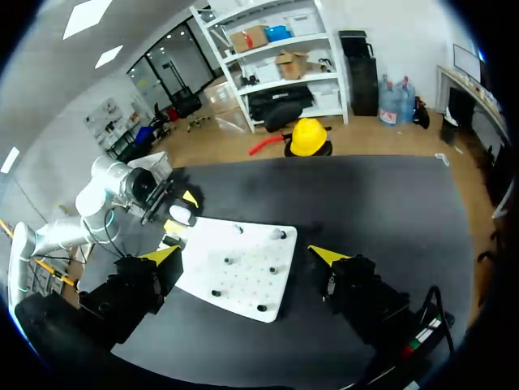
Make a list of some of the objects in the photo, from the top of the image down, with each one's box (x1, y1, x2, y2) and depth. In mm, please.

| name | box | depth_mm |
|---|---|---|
| cardboard box | [276, 50, 307, 80] | 1251 |
| white plastic bin | [253, 58, 281, 84] | 1440 |
| black cabinet | [347, 58, 379, 116] | 1223 |
| white metal shelf | [238, 72, 337, 96] | 1353 |
| cardboard box | [204, 76, 238, 114] | 1823 |
| white plastic bin | [308, 81, 340, 109] | 1477 |
| black office chair | [171, 86, 210, 132] | 2727 |
| black office chair | [149, 103, 170, 140] | 3393 |
| white metal shelf | [252, 106, 342, 125] | 1712 |
| yellow hard hat | [290, 118, 327, 157] | 928 |
| white plastic bin | [127, 152, 172, 183] | 526 |
| white perforated board | [176, 218, 297, 323] | 262 |

